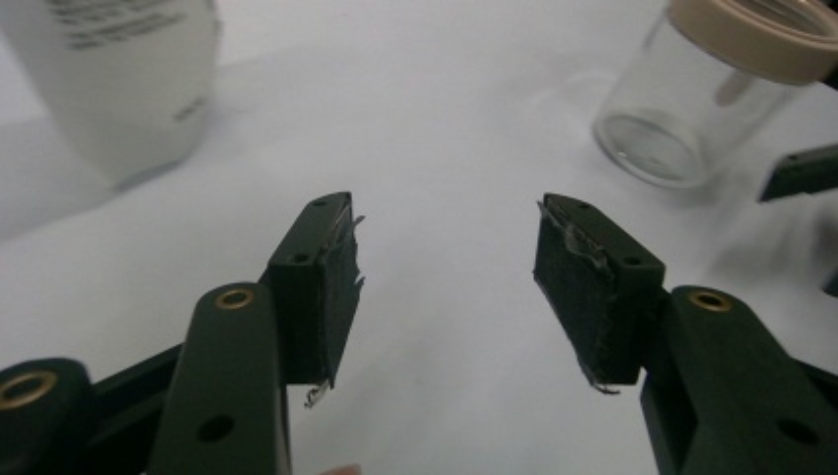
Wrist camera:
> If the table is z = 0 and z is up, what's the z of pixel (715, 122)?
0.047 m
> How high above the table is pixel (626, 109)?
0.029 m
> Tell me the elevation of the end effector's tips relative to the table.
0.071 m
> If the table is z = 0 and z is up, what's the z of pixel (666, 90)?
0.050 m
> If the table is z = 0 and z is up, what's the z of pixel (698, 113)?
0.049 m
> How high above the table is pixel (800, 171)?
0.053 m
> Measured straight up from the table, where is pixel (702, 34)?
0.080 m
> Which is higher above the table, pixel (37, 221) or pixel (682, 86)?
Pixel (682, 86)
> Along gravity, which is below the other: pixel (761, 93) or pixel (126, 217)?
Pixel (126, 217)
